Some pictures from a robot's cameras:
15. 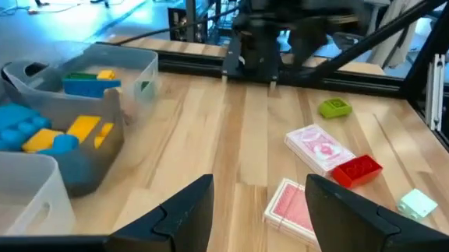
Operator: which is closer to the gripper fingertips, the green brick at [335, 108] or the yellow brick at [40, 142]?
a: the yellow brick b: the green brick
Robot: a
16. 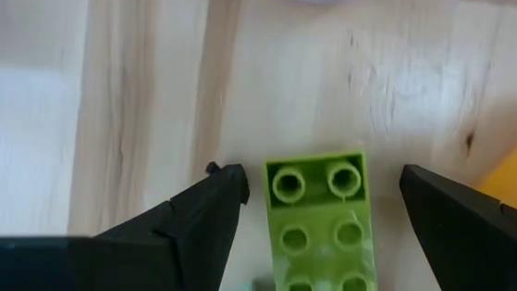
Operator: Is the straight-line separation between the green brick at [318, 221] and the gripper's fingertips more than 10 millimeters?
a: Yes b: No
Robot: a
